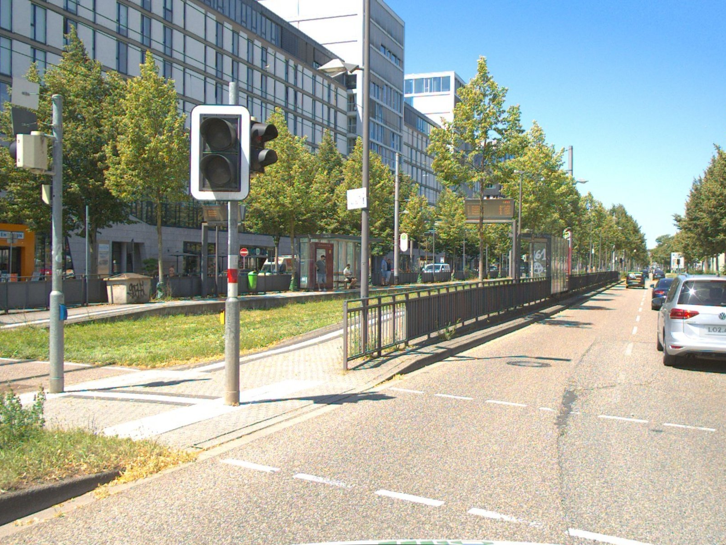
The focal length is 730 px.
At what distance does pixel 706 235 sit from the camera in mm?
73369

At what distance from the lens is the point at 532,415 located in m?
8.35

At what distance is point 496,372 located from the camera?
11709 millimetres

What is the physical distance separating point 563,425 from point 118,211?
118 ft

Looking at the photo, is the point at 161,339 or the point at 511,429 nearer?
the point at 511,429

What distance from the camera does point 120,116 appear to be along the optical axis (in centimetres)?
4036

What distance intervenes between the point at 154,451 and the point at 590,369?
8.77m

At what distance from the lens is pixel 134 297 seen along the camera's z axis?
2424cm

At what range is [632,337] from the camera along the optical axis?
19.2 m

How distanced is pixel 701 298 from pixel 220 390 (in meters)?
7.88

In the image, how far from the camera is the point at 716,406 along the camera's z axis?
906 cm

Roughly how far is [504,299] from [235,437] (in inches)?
577

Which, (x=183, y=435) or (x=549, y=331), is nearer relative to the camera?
(x=183, y=435)

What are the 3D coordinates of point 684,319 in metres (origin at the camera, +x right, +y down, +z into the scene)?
(5.39, 0.76, 12.07)

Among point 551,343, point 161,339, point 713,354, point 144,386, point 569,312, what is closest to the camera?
point 144,386

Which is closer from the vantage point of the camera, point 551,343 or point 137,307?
point 551,343

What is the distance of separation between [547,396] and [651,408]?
4.33ft

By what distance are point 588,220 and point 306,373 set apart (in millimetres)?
41032

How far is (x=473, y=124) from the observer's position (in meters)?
22.1

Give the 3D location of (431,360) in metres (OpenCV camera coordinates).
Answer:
(1.14, 1.40, 12.18)

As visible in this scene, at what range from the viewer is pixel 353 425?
7.47m

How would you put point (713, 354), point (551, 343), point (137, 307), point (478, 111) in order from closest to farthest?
point (713, 354) → point (551, 343) → point (478, 111) → point (137, 307)

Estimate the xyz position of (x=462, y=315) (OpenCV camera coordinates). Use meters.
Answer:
(2.29, 0.95, 16.71)
